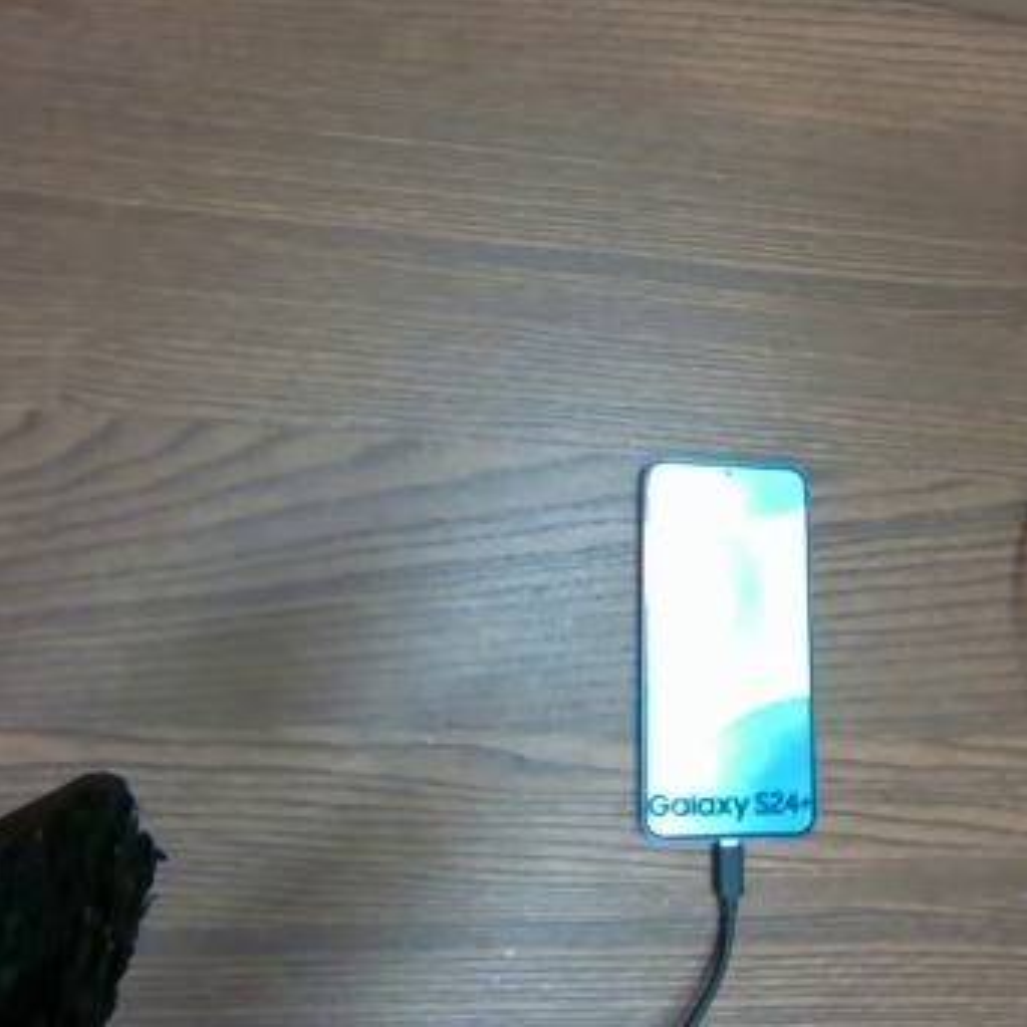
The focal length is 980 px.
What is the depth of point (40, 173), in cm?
39.7
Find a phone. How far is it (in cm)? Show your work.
Pixel: (724, 510)
Edges: (727, 465), (727, 835)
Apparent size = 835 − 465 = 370 px
True size ≈ 15.5 cm
Depth = focal length × true size ÷ apparent size = 980 × 15.5 ÷ 370 = 41.1 cm
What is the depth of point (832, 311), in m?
0.466
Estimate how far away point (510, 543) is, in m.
0.411
